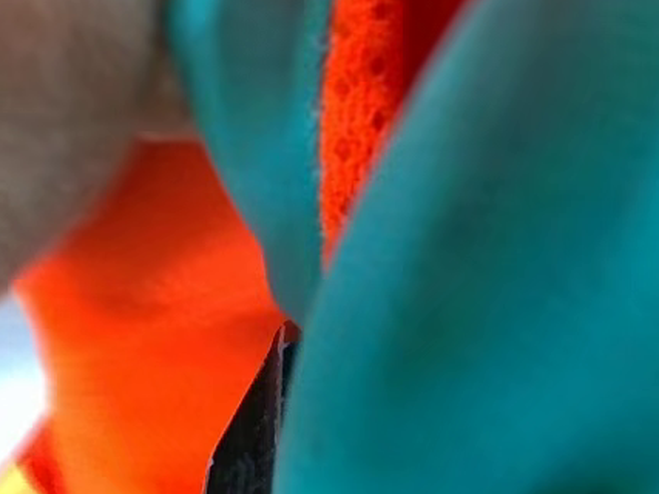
Question: distance camera the spot at pixel (303, 148)
Use centimeters. Just the number.
Answer: 6.4

Question: distance camera the spot at pixel (369, 128)
Use centimeters. Just the number.
Answer: 6.2

Question: distance camera the spot at pixel (230, 81)
Use centimeters. Just the number.
Answer: 6.8

Question: distance camera the spot at pixel (463, 150)
Use centimeters. Just the number.
Answer: 5.1

Question: distance camera the spot at pixel (212, 477)
Use centimeters. Just the number.
Answer: 7.1

Question: distance camera the spot at pixel (260, 378)
Use centimeters. Just the number.
Answer: 7.5

Question: What depth would a depth sensor at the camera report for the spot at pixel (260, 386) in centimeters? Just the number.
Answer: 7.5

Question: how far away is the spot at pixel (260, 378) from the spot at pixel (463, 150)
Use centimeters. Just the number.
Answer: 3.9

